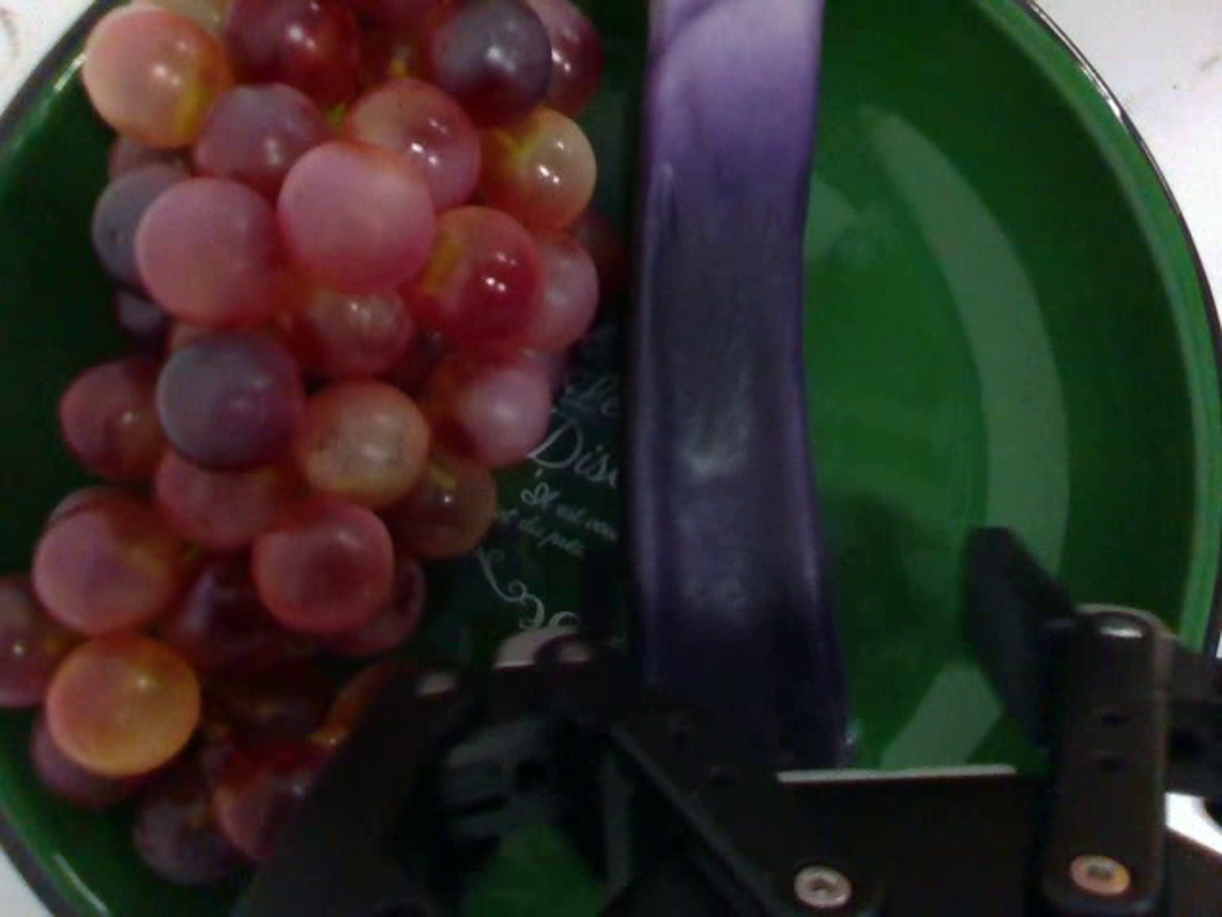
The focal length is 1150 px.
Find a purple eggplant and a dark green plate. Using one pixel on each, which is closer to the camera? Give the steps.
Purple eggplant: at (728, 383), depth ≈ 19.2 cm
Dark green plate: at (993, 344), depth ≈ 22.7 cm
Depths: 19.2 < 22.7
Closer: purple eggplant
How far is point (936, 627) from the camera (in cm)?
22.8
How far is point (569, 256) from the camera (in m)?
0.199
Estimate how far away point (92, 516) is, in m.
0.185
